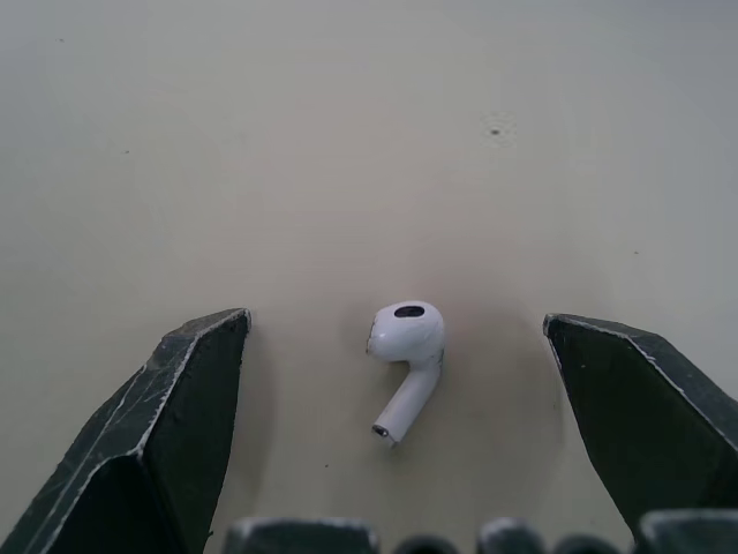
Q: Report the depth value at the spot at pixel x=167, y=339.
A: 7.4 cm
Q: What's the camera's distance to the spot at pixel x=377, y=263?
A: 11.2 cm
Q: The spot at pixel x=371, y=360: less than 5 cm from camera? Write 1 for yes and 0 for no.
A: 0
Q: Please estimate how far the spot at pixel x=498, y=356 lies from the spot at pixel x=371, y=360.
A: 3.0 cm
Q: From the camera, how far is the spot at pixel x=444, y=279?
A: 11.1 cm
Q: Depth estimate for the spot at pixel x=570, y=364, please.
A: 9.3 cm
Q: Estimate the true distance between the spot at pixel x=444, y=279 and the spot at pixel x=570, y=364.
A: 3.4 cm
